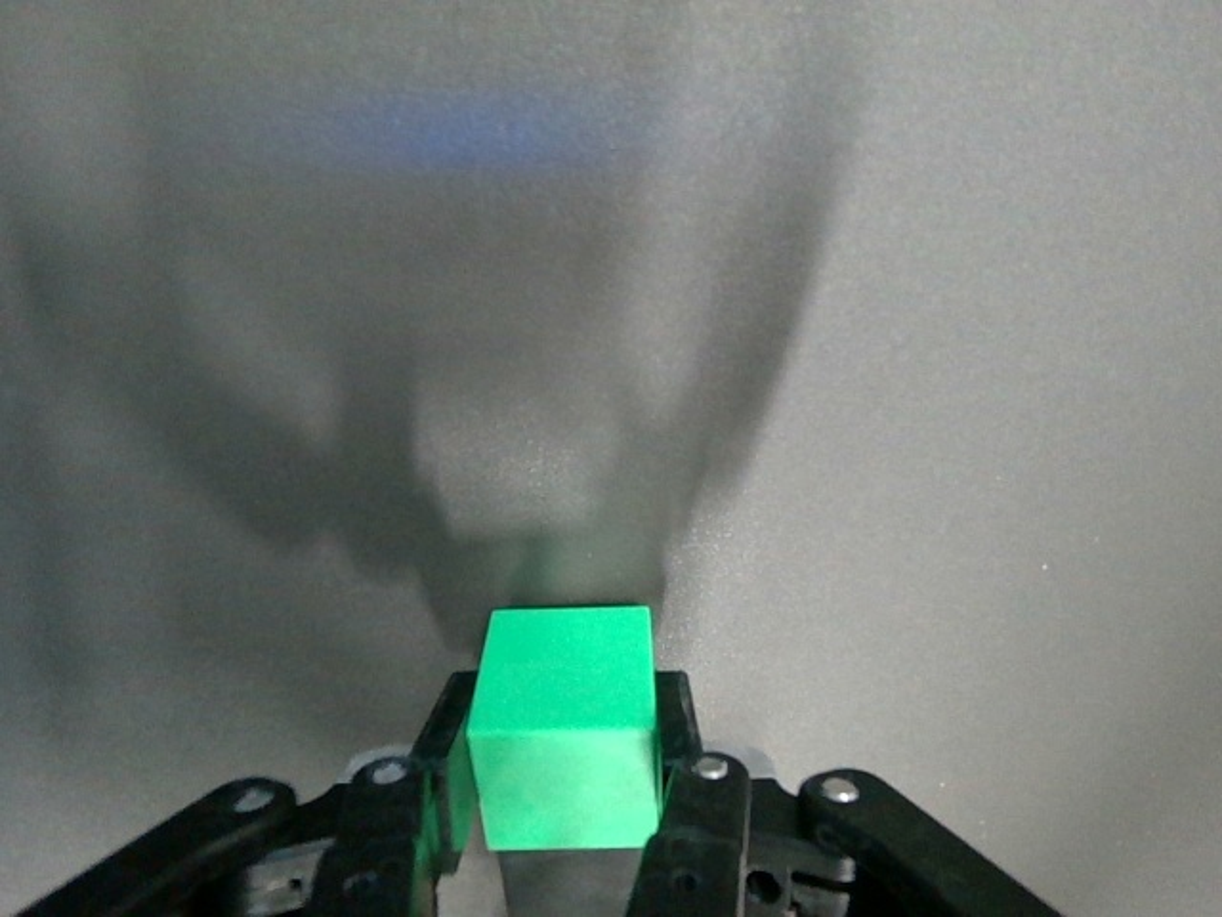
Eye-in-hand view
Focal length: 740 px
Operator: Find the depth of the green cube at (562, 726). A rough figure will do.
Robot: I'd estimate 13 cm.
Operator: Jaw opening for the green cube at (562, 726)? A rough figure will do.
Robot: It's about 3 cm across.
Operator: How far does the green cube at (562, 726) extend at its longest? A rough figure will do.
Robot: close to 5 cm
